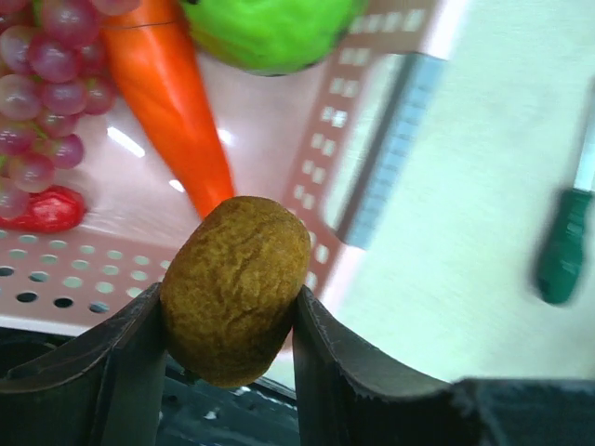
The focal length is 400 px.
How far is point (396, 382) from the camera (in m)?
0.064
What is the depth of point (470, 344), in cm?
33.0
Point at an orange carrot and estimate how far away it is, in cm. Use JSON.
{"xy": [155, 72], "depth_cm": 17.5}
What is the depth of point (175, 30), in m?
0.172
